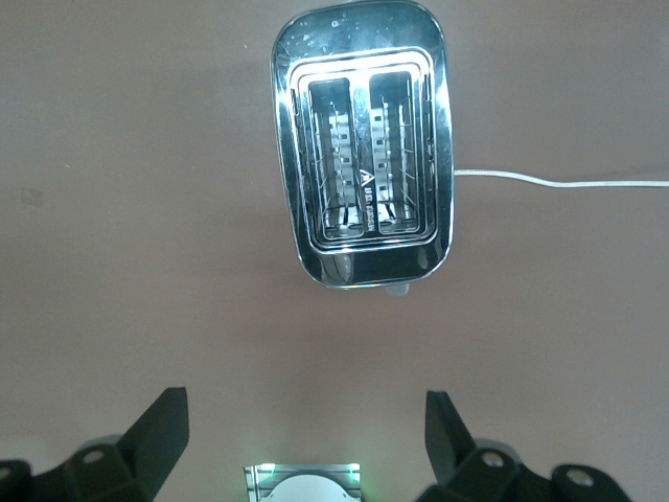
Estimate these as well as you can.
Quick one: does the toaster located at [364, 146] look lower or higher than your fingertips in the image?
Higher

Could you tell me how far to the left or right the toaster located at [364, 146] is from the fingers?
Right 38 mm

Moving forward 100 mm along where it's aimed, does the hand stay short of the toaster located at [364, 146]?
Yes

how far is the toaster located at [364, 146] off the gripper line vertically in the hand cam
Up 132 mm

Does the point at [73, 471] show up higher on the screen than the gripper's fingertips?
No

